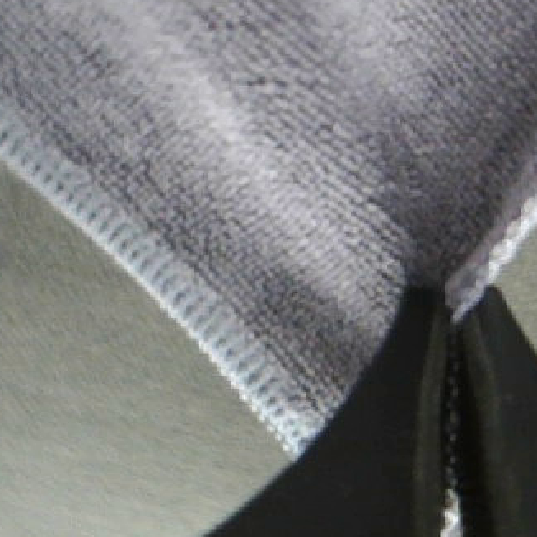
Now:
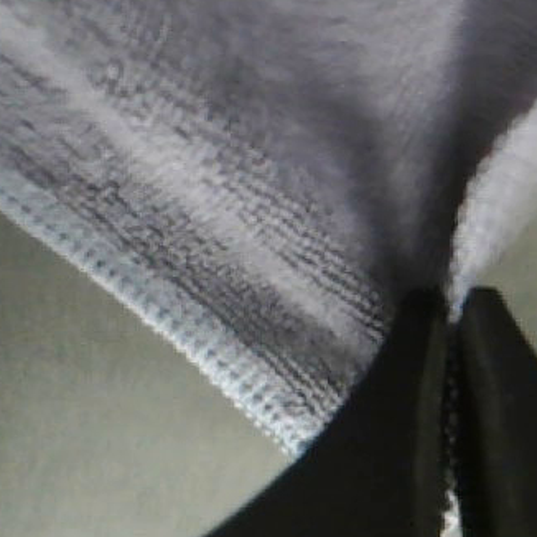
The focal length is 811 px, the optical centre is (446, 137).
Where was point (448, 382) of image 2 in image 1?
on the gripper
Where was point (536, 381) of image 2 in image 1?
on the gripper
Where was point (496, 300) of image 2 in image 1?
on the gripper
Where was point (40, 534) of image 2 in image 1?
out of view
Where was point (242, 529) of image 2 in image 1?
on the gripper
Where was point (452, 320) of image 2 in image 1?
on the gripper
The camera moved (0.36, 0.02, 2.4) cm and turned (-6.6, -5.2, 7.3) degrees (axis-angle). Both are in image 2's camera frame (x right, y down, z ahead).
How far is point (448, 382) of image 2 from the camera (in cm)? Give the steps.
Same point in image 1: it moves with the camera, so can't triangulate
Depth by eye ≈ 10.0 cm
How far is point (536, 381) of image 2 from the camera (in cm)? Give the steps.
Same point in image 1: it moves with the camera, so can't triangulate
Depth by eye ≈ 9.0 cm
